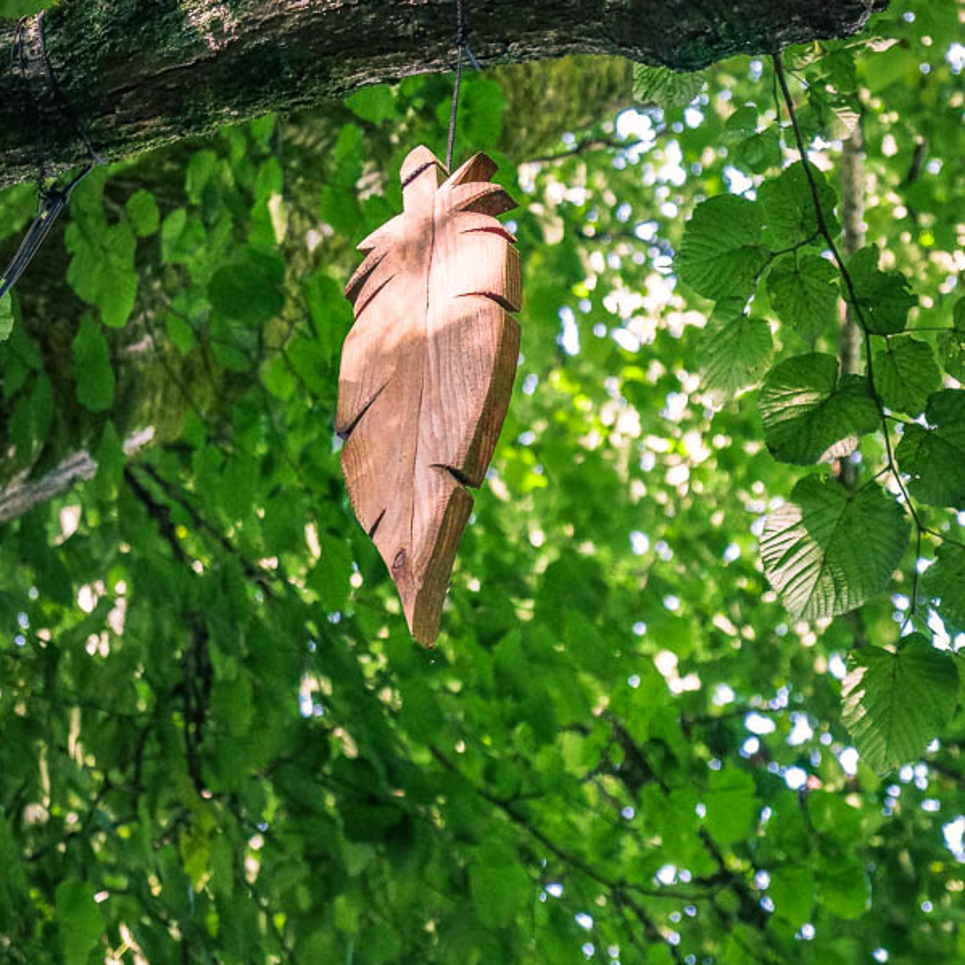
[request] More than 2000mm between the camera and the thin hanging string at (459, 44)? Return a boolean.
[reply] false
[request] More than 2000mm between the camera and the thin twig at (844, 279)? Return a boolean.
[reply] false
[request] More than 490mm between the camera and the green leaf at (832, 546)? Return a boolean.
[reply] true
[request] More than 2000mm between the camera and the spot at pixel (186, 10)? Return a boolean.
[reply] false
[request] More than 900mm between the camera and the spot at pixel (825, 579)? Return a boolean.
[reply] true
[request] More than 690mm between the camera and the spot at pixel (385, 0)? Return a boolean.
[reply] true
